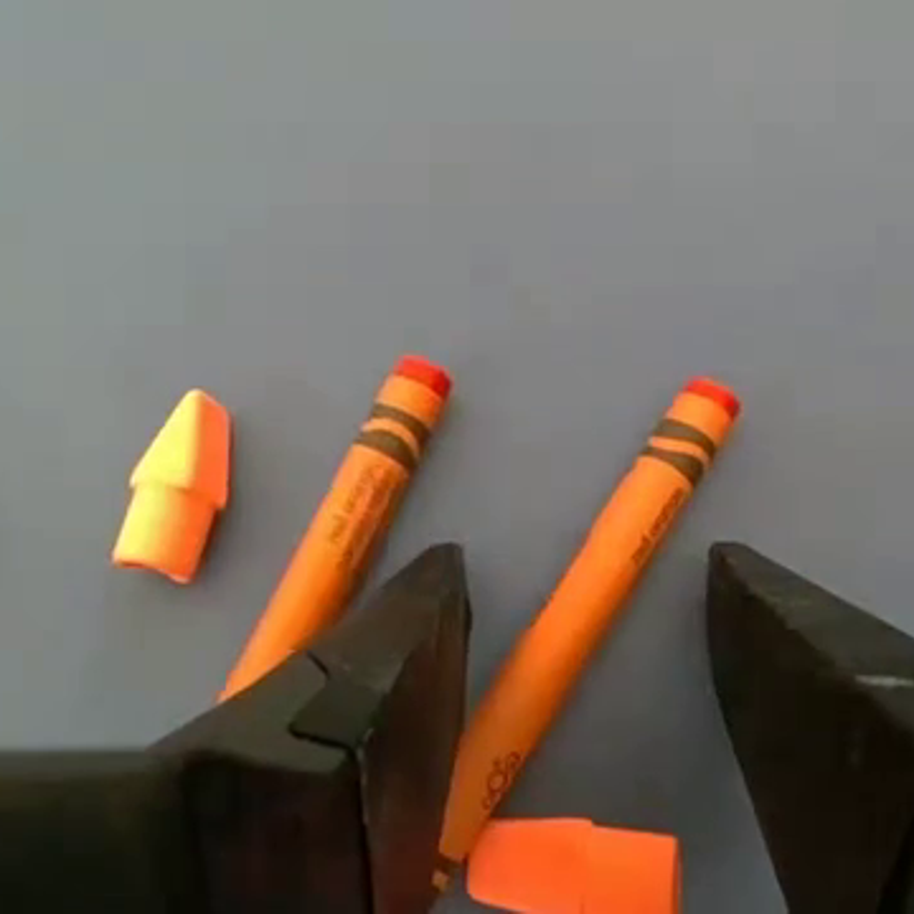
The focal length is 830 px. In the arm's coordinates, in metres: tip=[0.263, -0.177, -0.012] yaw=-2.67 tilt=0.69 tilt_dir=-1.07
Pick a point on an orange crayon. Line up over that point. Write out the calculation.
Orange crayon: at (552, 651)
Going straight down, the gripper lands at: (586, 595)
Gap right in the image ≈ -0.005 m
Gap up in the image ≈ -0.008 m
Image right, in the arm's axes = (cos(yaw), sin(yaw)) = (cos(-2.67), sin(-2.67)) = (-0.891, -0.454)
Image up, in the arm's axes = (-sin(yaw), cos(yaw)) = (0.454, -0.891)
Move = gap right × image right + gap up × image up = -0.005 × (-0.891, -0.454) + (-0.008) × (0.454, -0.891) = (0.001, 0.009) m
Goal = tip + move = (0.263, -0.177) + (0.001, 0.009) = (0.264, -0.168) m
Distance to move = √(0.001² + 0.009²) = 0.009 m
Lined up already (within 0.02 m)? 0.009 < 0.02, so yes
